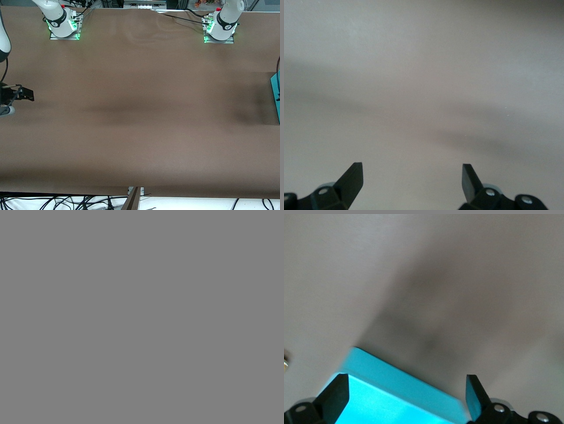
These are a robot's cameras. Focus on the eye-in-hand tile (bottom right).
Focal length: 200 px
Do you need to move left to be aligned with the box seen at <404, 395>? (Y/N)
Y
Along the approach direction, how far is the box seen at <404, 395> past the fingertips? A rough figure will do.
~0.18 meters
